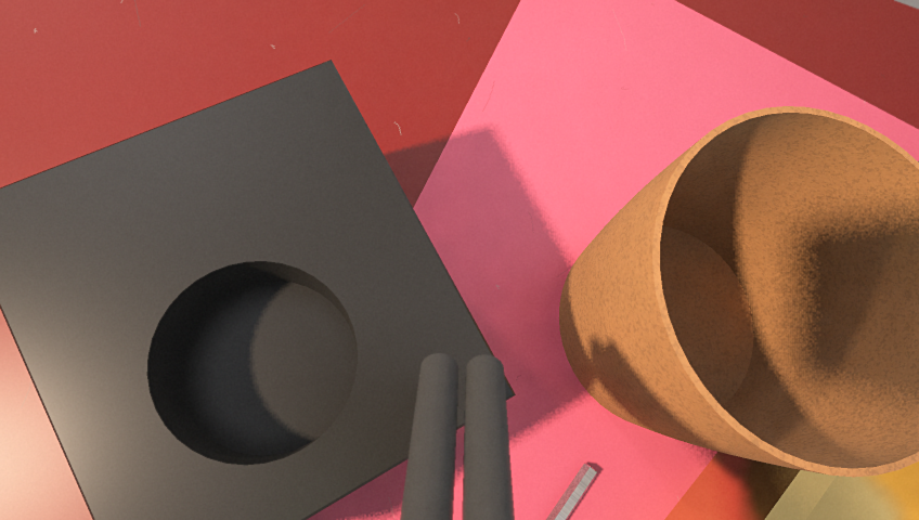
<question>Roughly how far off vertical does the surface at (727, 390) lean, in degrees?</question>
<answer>89</answer>
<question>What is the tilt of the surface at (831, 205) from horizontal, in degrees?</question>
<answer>87</answer>
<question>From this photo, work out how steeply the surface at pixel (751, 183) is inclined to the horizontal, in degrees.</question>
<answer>86</answer>
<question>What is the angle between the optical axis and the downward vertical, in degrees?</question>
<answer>16</answer>
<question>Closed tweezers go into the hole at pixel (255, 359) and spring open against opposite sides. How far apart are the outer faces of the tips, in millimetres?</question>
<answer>36</answer>
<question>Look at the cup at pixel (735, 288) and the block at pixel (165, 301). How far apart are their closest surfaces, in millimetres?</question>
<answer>27</answer>
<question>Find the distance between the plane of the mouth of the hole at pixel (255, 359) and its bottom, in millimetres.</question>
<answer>18</answer>
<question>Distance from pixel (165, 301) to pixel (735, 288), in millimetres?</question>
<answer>159</answer>
